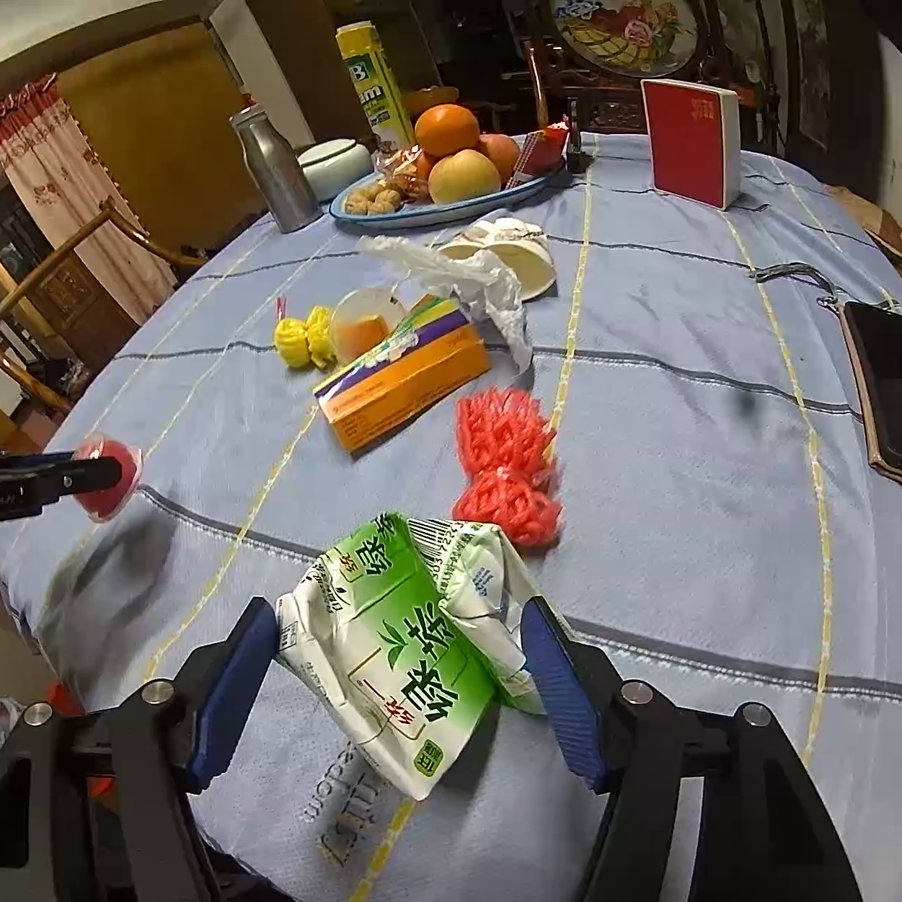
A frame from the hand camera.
Work out how far the plastic bag at (456, 278) is from the camera's viewpoint. No need to be exact.
Roughly 0.24 metres.
Give me the width of the orange box at (406, 383), please. No need to be exact.
Roughly 0.05 metres.
the depth at the tablecloth at (687, 448)? No need to be exact.
Roughly 0.19 metres.
Report the depth value at the fruit plate at (444, 212). No need to be exact.
Roughly 0.40 metres.
Which of these is closer to the viewer: the tea carton at (413, 650) or the orange box at (406, 383)?
The tea carton.
